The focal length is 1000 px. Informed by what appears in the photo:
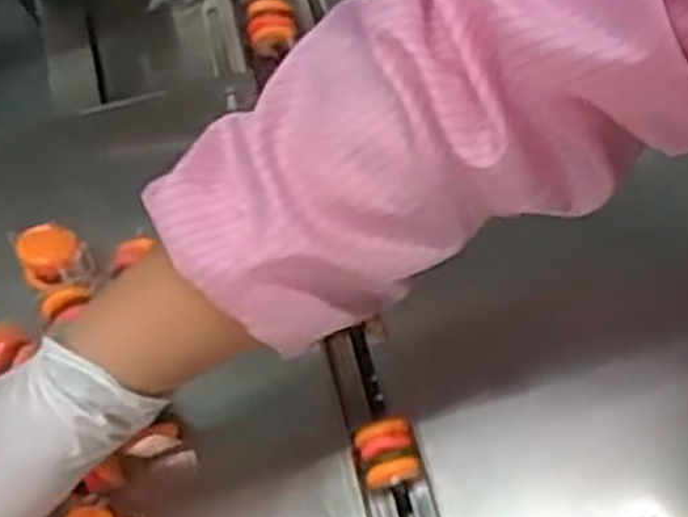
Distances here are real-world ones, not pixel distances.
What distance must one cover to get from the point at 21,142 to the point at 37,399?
310 millimetres

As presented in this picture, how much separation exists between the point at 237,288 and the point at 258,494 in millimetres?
177

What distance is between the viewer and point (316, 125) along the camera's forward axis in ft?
1.339

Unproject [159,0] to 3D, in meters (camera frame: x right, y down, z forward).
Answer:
(-0.115, -0.170, 0.747)

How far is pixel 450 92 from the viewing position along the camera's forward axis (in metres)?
0.379

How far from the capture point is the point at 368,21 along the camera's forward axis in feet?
1.258

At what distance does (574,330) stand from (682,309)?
0.070 meters

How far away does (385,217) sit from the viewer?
1.336 feet

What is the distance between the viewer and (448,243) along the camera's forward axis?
42.4cm

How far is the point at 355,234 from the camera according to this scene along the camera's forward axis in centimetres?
41.3

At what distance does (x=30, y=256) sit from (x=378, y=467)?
21.8cm

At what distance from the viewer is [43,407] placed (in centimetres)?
42.6

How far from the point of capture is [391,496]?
53.9cm

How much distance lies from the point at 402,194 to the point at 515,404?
0.575ft

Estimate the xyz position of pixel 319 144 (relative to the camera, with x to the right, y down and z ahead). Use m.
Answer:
(-0.006, -0.043, 0.405)

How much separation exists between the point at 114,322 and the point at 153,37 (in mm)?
347

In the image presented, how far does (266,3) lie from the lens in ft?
2.247

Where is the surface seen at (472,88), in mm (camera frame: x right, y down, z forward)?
(49, -62, 378)
